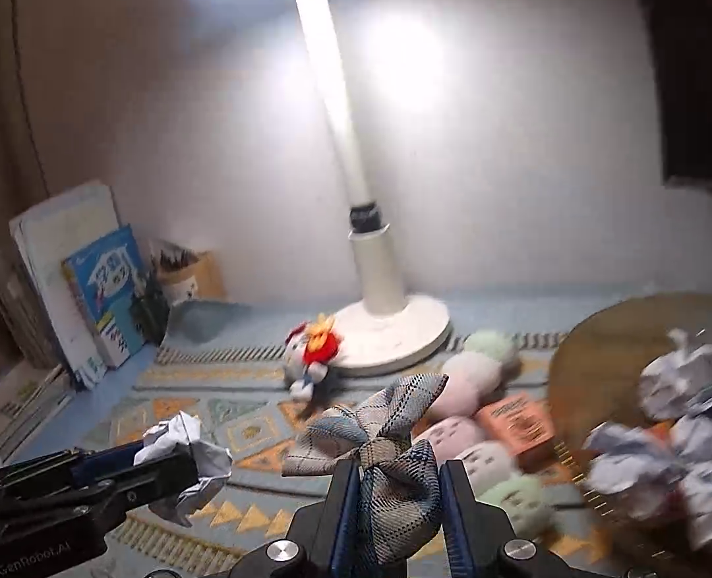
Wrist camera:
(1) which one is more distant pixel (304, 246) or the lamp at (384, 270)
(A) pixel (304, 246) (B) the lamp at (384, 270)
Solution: (A) pixel (304, 246)
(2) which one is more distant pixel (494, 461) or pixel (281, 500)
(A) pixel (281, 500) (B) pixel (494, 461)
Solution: (A) pixel (281, 500)
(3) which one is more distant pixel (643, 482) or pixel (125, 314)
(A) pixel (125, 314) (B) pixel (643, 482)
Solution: (A) pixel (125, 314)
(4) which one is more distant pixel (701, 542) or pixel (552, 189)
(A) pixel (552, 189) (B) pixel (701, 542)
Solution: (A) pixel (552, 189)
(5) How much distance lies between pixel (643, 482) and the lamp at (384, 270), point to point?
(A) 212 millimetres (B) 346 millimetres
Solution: (B) 346 millimetres
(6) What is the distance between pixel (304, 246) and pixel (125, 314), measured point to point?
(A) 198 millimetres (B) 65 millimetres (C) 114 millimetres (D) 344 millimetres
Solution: (D) 344 millimetres
